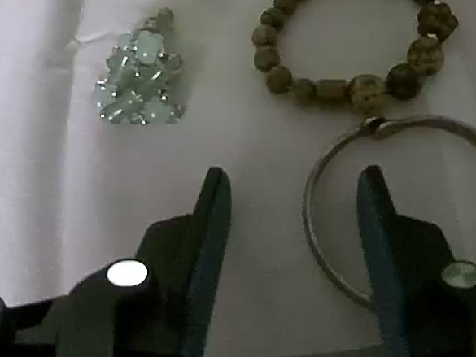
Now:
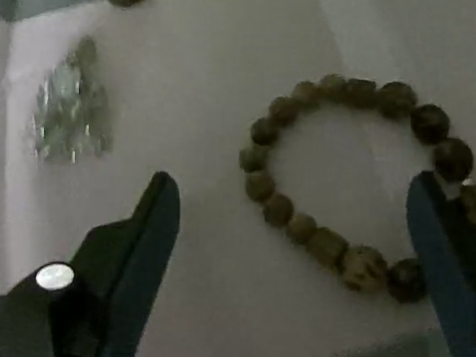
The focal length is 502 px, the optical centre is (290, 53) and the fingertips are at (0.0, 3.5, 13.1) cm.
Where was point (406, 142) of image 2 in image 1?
[470, 148]
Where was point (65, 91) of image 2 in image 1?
[147, 55]
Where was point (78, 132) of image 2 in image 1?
[152, 97]
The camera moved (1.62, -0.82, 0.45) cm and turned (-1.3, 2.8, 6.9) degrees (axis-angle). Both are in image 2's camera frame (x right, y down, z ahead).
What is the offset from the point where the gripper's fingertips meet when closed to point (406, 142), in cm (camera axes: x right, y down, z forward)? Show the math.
Match in image 1: (470, 148)
Lens distortion: too large to triangulate
Depth ≈ 13.7 cm
Right of the camera ≈ 3.3 cm
Down from the camera ≈ 2.5 cm
From the fingertips = (right, down, depth) - fingertips = (3.3, 2.5, 13.7) - (0.0, 3.5, 13.1) = (3.3, -1.0, 0.6) cm
Between the fingers? maybe
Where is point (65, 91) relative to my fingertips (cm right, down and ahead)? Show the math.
Match in image 1: (147, 55)
Lens distortion: too large to triangulate
Depth ≈ 14.2 cm
Right of the camera ≈ -6.9 cm
Down from the camera ≈ 1.2 cm
From the fingertips = (right, down, depth) - fingertips = (-6.9, 1.2, 14.2) - (0.0, 3.5, 13.1) = (-6.9, -2.3, 1.1) cm
Between the fingers? no
